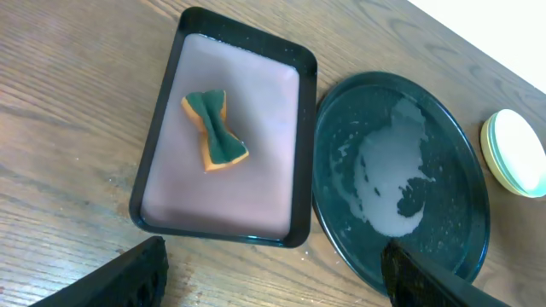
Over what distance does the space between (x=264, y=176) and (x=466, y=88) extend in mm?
521

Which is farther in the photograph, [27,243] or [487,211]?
[487,211]

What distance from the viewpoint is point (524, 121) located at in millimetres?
594

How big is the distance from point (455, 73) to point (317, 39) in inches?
13.71

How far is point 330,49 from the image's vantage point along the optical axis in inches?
18.21

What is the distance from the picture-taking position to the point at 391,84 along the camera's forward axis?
0.48 m

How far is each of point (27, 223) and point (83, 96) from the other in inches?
5.22

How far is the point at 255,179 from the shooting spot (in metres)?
0.34

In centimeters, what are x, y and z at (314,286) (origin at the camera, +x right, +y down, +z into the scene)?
(4.7, 16.1, 33.4)

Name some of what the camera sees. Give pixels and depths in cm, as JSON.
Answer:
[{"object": "black tray", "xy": [451, 162], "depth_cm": 49.4}]

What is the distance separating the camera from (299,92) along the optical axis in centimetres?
40.3

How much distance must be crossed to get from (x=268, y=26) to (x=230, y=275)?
354 mm

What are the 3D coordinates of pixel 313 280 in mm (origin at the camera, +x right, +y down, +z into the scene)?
(46, 154, 336)

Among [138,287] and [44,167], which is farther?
[44,167]

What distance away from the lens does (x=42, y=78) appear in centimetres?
28.2

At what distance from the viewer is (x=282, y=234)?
333 millimetres

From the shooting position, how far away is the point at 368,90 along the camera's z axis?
0.46 meters

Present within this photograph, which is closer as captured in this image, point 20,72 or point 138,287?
point 138,287
